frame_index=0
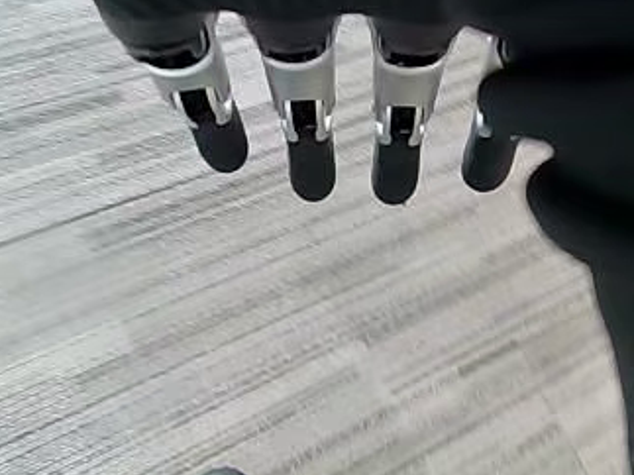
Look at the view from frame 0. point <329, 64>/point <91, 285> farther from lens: Point <91, 285>.
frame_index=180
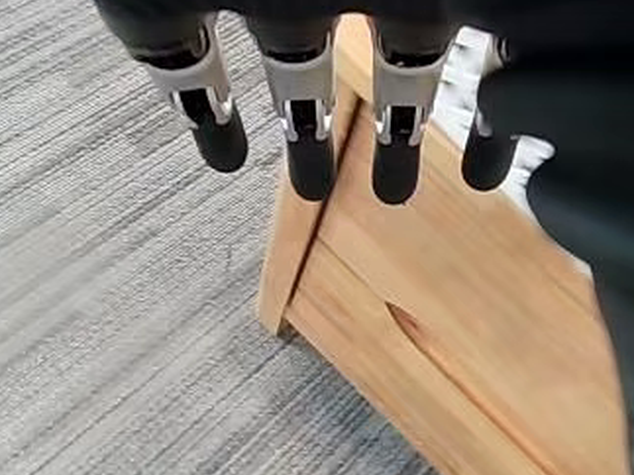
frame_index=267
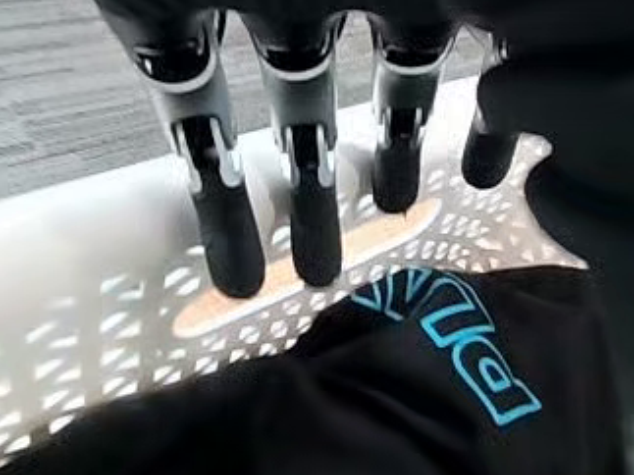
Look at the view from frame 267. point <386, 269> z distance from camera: 26 cm.
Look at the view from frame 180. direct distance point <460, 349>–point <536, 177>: 31 cm.
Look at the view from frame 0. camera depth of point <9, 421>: 55 cm.
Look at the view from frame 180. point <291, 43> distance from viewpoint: 12 cm.
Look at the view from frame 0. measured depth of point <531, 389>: 64 cm.
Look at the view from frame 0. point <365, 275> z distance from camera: 64 cm.
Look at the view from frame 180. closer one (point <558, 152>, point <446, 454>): Point <558, 152>.
